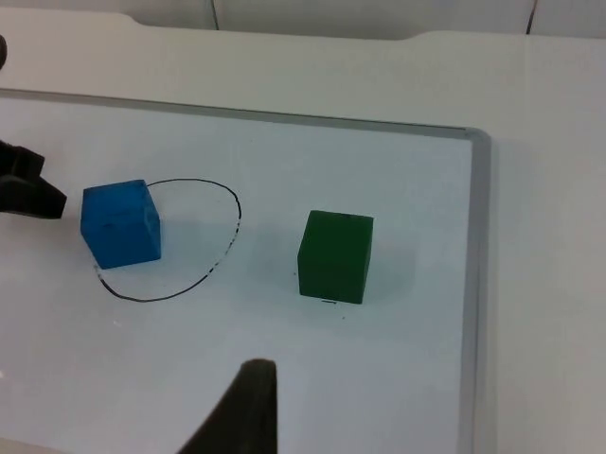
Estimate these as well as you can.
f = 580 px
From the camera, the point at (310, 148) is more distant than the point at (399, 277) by 4 inches.
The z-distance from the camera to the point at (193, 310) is 18 inches.
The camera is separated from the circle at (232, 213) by 20 inches.
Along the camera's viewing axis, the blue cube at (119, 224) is 17 inches out.
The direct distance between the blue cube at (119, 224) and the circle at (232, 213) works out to 4 inches.
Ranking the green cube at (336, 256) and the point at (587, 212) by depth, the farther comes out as the point at (587, 212).
